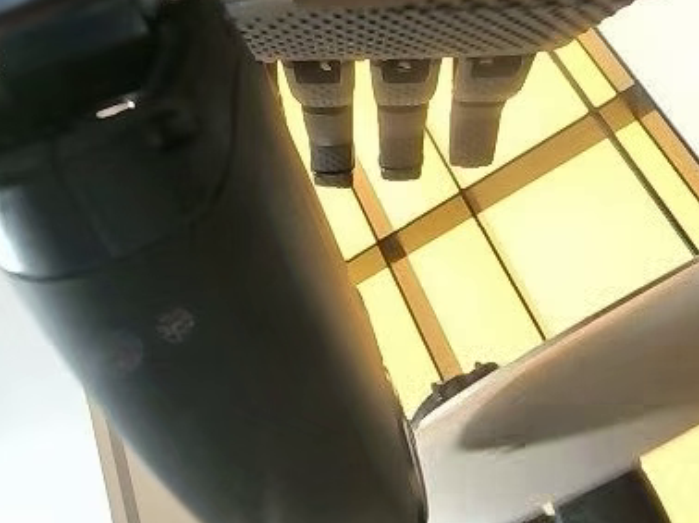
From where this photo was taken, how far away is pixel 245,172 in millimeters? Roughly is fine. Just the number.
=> 54
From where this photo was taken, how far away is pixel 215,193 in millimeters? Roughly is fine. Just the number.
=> 52
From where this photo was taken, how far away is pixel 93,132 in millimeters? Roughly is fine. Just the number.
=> 47
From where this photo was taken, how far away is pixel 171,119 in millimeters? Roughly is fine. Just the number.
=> 48
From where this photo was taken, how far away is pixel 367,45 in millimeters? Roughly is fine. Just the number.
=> 87
